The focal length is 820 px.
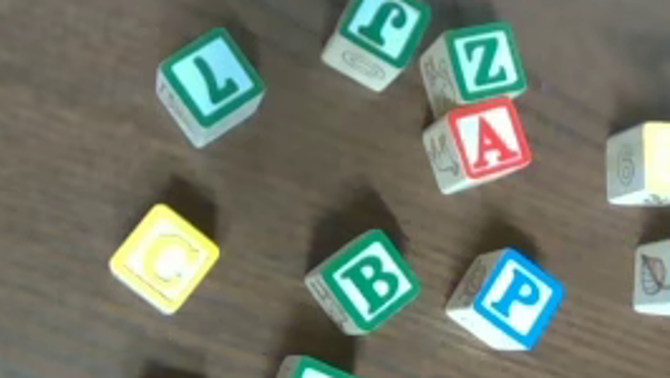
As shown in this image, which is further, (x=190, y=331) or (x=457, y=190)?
(x=457, y=190)

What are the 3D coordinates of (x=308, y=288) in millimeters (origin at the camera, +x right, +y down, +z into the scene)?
(-11, 41, 332)

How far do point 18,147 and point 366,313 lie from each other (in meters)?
0.149

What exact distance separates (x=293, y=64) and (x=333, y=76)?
1.8 cm

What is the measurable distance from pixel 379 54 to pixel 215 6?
0.240 feet

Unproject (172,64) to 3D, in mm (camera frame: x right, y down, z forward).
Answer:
(-60, -46, 308)

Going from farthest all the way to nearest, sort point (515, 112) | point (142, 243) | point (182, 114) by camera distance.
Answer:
point (515, 112)
point (182, 114)
point (142, 243)

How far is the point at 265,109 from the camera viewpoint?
344 millimetres

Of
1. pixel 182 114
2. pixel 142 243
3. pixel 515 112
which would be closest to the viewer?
pixel 142 243

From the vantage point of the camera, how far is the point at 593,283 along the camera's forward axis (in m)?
0.365

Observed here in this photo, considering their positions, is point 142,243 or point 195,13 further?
point 195,13

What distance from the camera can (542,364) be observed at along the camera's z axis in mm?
353

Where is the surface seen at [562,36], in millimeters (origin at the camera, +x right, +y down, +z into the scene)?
(103, -68, 385)

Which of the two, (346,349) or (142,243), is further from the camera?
(346,349)

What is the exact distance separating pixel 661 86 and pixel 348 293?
7.47 inches

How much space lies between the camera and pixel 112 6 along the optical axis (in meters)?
0.338

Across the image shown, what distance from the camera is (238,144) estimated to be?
0.339 meters

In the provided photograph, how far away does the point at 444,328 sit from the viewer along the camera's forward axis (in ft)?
1.132

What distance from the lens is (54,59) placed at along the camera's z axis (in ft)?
1.075

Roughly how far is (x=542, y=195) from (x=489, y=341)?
0.073 meters

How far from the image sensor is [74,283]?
12.31 inches

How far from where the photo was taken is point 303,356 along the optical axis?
11.93 inches

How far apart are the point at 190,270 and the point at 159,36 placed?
10.3cm
